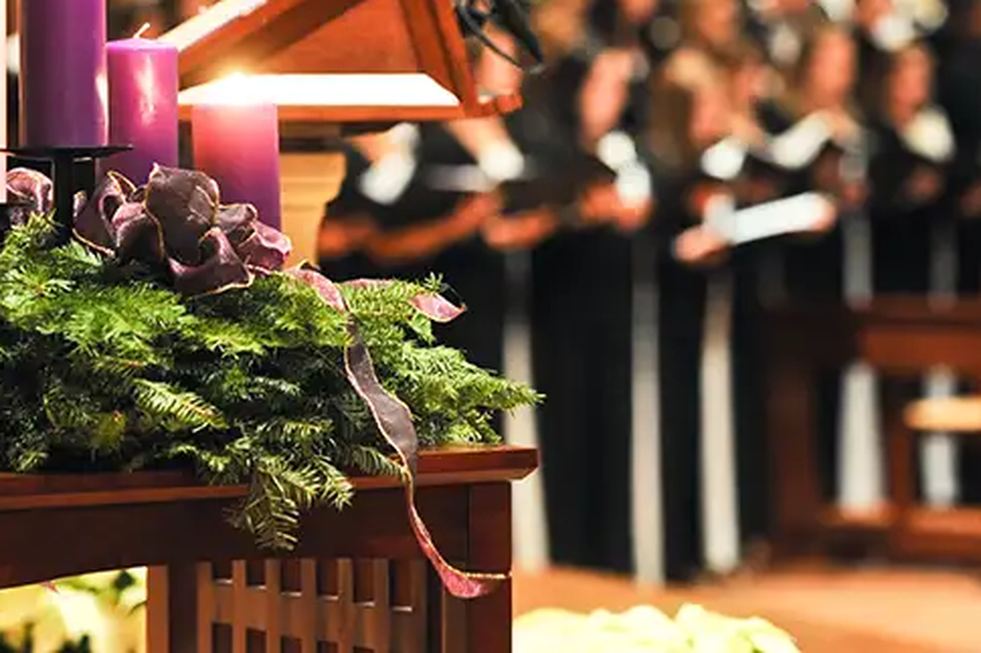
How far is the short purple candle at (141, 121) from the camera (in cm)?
444.7
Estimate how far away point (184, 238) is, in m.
4.14
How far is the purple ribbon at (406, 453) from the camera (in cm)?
412.8
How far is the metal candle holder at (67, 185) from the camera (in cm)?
425.2
